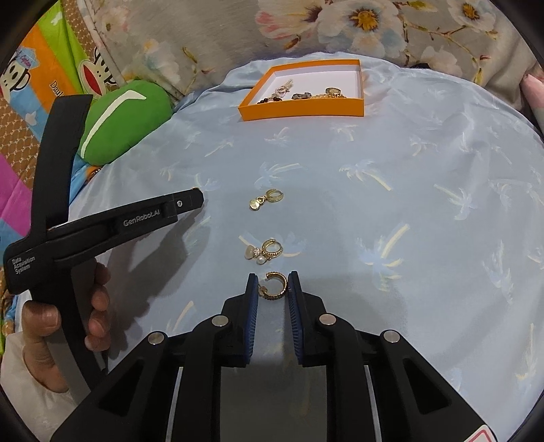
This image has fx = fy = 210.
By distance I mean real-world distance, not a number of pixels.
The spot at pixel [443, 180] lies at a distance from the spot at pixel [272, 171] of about 17.4 centimetres.
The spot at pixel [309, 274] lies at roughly 13.0 centimetres from the camera.
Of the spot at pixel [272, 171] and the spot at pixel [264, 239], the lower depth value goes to the spot at pixel [264, 239].
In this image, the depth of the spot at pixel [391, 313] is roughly 10.0 centimetres.
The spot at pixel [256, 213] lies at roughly 17.6 centimetres from the camera.
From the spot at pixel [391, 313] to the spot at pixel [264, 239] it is 10.2 centimetres.
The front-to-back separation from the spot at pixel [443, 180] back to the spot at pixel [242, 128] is 16.2 centimetres.
